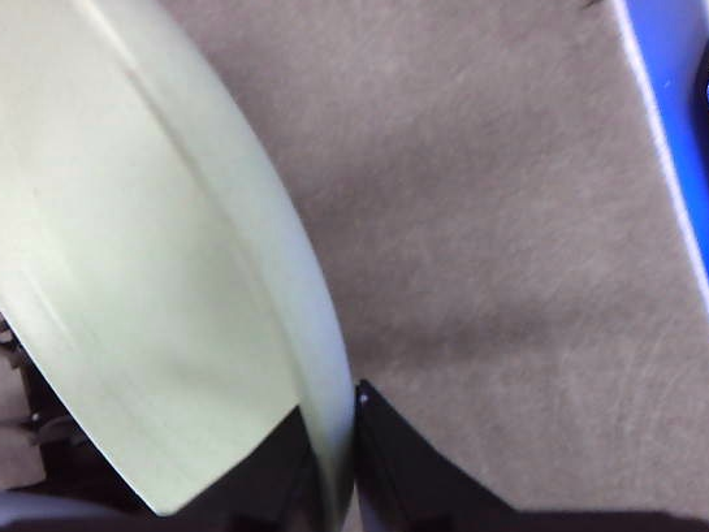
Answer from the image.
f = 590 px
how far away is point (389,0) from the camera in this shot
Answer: 29.7 cm
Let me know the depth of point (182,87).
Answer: 7.6 cm
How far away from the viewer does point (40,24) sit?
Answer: 12.6 cm
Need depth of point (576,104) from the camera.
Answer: 26.0 cm
